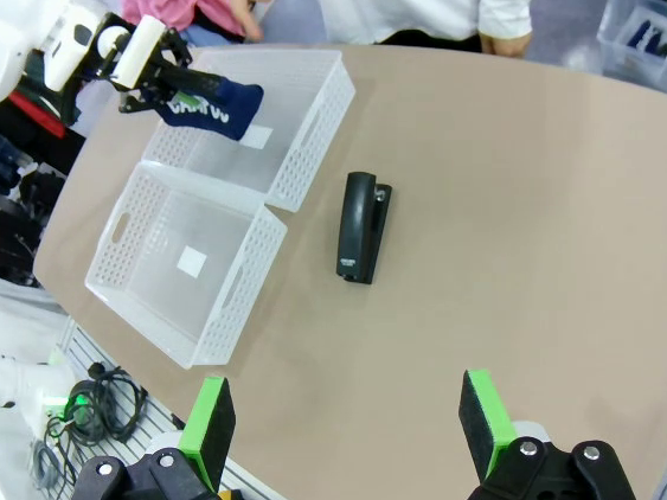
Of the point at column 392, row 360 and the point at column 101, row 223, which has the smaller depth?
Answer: Closer: the point at column 392, row 360
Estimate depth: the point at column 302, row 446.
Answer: Depth: 0.446m.
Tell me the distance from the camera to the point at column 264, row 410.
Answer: About 0.481m from the camera.
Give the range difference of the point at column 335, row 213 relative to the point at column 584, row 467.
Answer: It's 0.444m deeper.
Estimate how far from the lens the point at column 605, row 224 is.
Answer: The depth is 0.376m.
